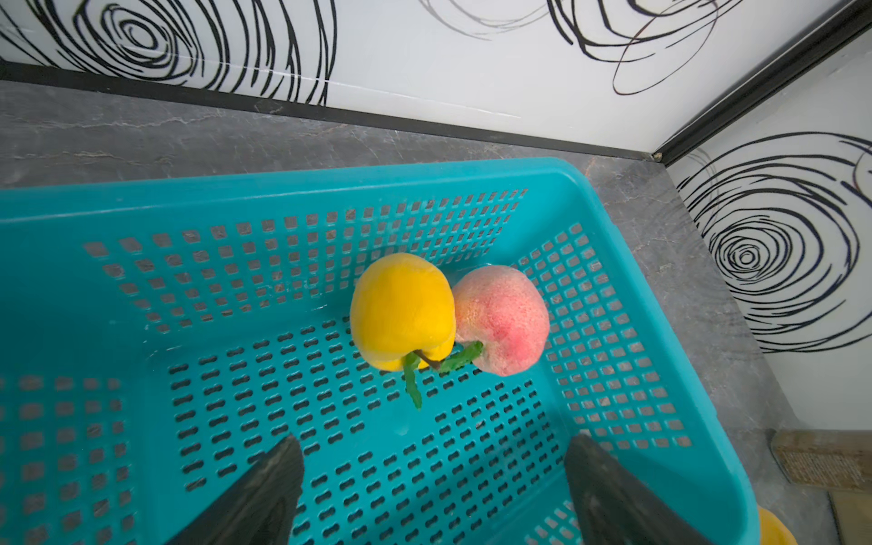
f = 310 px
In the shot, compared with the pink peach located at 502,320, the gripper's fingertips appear lower.
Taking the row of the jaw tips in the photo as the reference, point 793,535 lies below it.
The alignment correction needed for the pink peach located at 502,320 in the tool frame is 4.7 cm to the right and 3.1 cm down.
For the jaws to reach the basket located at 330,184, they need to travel 5.2 cm to the left, 5.7 cm up and 9.6 cm forward.
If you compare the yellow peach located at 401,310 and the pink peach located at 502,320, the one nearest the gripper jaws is the yellow peach.
